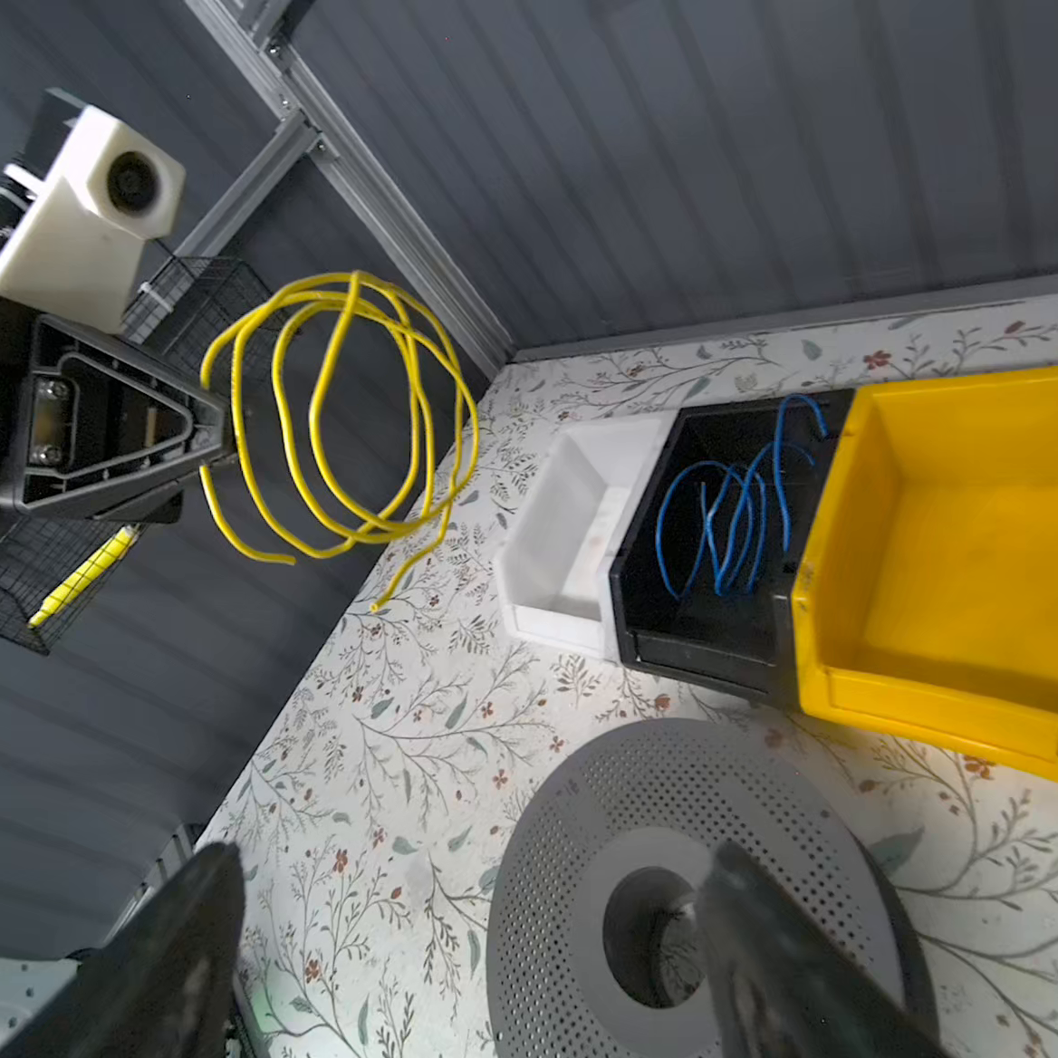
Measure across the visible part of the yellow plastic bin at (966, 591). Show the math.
Physical size ~ 18.1 cm
Edges: (938, 744), (1030, 370)
Size in pixels = sqrt((1030 - 938)**2 + (744 - 370)**2) = 385 px
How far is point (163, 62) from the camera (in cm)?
64.0
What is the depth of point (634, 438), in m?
0.50
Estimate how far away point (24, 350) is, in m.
0.21
